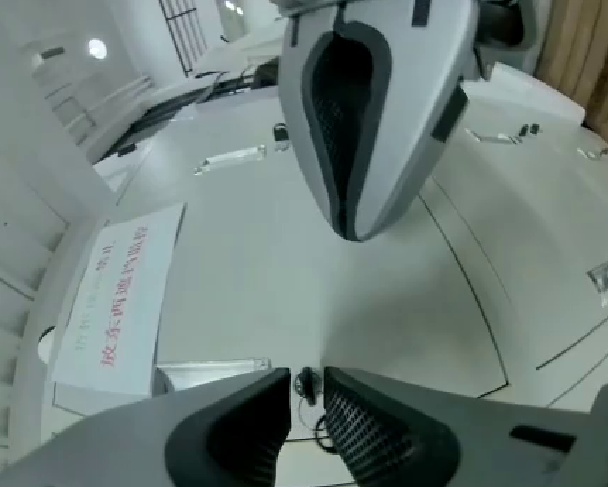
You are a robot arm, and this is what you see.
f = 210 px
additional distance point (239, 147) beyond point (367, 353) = 19.9 centimetres.
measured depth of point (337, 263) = 17.9 centimetres.
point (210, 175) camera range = 28.6 centimetres.
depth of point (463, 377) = 11.1 centimetres.
